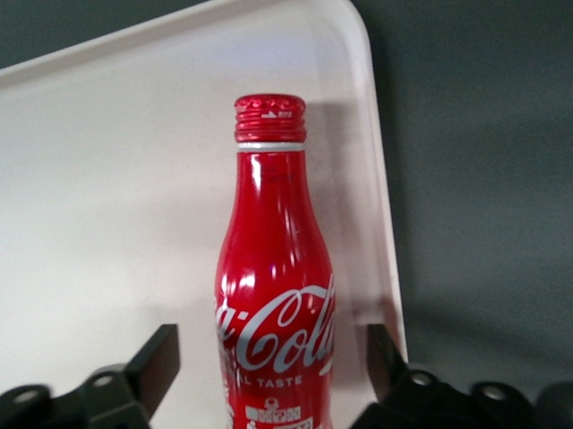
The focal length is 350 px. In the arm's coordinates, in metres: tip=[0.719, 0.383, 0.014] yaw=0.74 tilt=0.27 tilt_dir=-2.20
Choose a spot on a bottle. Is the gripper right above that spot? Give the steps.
Bottle: pixel (273, 305)
Going straight down, the gripper lands at: (268, 333)
Offset right in the image ≈ 0.008 m
Offset up in the image ≈ 0.021 m
Image right, in the arm's axes = (cos(yaw), sin(yaw)) = (cos(0.74), sin(0.74)) = (0.738, 0.674)
Image up, in the arm's axes = (-sin(yaw), cos(yaw)) = (-0.674, 0.738)
Move = offset right * image right + offset up * image up = 0.008 * (0.738, 0.674) + 0.021 * (-0.674, 0.738) = (-0.008, 0.021) m
New position = tip + move = (0.719, 0.383) + (-0.008, 0.021) = (0.711, 0.404) m
Length of the move = sqrt((-0.008)^2 + 0.021^2) = 0.022 m
Lined up (within 0.02 m)? 0.022 >= 0.02, so no
